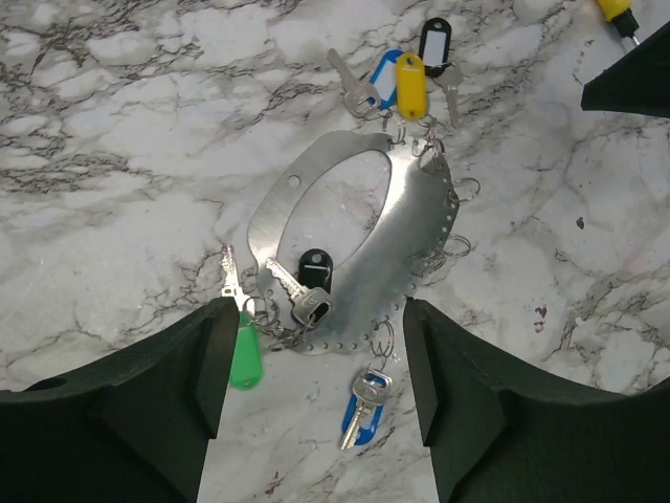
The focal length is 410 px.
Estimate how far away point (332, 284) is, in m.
0.27
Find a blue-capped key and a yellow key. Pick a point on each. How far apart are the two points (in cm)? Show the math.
Blue-capped key: at (371, 388), depth ≈ 26.7 cm
Yellow key: at (412, 102), depth ≈ 29.2 cm
Offset across the image ≈ 19.8 cm
Depth offset = 29.2 − 26.7 = 2.5 cm
Total distance = √(offset across the image² + depth offset²) = √(19.8² + 2.5²) = 20.0 cm
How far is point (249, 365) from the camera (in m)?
0.25
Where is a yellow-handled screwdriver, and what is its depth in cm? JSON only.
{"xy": [629, 23], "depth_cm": 33.6}
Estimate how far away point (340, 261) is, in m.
0.28
